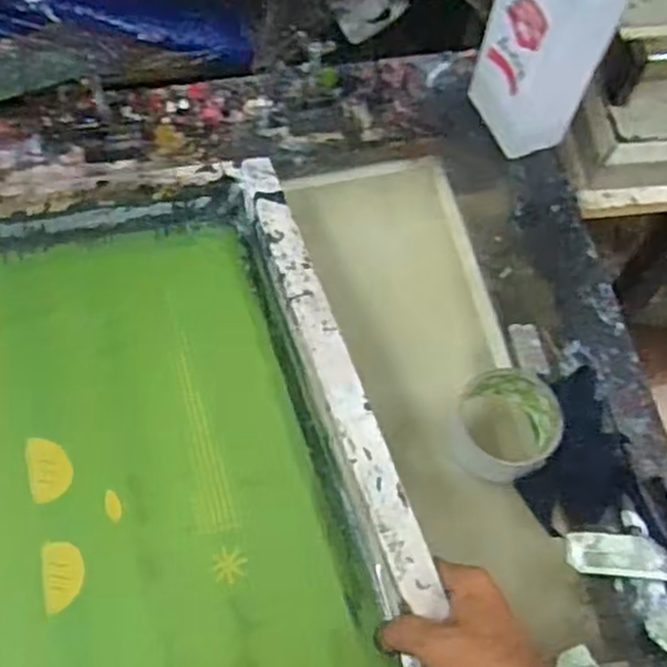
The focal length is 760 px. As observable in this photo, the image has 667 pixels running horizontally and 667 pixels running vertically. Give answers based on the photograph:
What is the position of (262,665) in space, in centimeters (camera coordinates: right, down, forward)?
(-4.7, 22.2, 48.7)

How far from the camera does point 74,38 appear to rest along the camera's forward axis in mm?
997

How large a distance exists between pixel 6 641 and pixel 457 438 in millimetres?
389

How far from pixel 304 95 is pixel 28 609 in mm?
544

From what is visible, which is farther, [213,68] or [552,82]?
[213,68]

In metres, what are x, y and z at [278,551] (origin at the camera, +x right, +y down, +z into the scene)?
(-0.040, 0.158, 0.535)

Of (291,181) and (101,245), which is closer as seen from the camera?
(101,245)

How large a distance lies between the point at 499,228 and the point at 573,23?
20.1 cm

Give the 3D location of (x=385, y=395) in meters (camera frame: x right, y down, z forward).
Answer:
(0.046, 0.058, 0.691)

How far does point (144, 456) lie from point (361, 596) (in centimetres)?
19.1

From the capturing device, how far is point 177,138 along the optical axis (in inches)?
30.49

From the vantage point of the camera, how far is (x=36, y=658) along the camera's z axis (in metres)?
0.469

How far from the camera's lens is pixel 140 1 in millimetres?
989

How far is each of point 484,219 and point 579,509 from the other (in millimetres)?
308

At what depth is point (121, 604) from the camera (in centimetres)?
49.5

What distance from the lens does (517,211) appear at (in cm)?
75.7

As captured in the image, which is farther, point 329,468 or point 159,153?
point 159,153

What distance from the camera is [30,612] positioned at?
485 millimetres

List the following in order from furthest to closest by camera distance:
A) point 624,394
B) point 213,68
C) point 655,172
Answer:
point 213,68 > point 655,172 > point 624,394

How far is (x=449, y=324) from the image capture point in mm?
731

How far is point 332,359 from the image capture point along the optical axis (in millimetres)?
595

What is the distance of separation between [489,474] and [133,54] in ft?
2.389

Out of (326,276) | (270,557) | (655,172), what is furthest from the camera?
(655,172)
